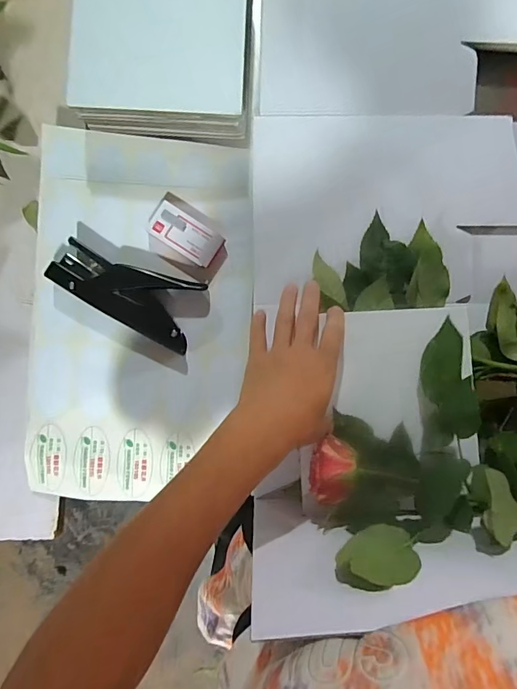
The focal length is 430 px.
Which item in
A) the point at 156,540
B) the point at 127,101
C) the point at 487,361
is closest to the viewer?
the point at 156,540

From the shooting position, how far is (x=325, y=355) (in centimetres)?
34.2

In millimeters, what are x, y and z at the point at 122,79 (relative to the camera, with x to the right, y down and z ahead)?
(-135, -265, 426)

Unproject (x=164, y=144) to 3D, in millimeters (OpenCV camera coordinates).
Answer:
(-97, -207, 441)

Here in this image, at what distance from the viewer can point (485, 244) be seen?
415 mm

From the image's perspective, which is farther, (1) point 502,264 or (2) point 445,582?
(1) point 502,264

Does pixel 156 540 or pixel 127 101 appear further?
pixel 127 101

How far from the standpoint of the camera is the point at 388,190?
42.3 cm

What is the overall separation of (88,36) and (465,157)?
0.380 m

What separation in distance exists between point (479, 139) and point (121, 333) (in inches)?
16.08

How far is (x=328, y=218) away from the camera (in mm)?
425

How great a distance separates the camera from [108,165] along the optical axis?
448mm

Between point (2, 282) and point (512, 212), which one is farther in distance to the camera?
point (2, 282)

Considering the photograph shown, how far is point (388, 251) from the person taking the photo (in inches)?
16.06

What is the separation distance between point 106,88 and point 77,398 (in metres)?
0.311

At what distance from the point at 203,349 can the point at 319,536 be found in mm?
210

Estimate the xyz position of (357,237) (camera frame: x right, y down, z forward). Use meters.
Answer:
(0.098, -0.107, 0.421)

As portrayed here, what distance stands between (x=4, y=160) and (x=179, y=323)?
0.855ft

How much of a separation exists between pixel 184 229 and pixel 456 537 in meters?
0.363

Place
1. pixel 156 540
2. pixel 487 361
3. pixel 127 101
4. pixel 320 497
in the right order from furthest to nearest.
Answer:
1. pixel 127 101
2. pixel 487 361
3. pixel 320 497
4. pixel 156 540

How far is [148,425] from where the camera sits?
44.5cm

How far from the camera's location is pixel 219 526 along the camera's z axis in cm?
28.3

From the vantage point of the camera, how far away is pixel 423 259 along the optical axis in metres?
0.411
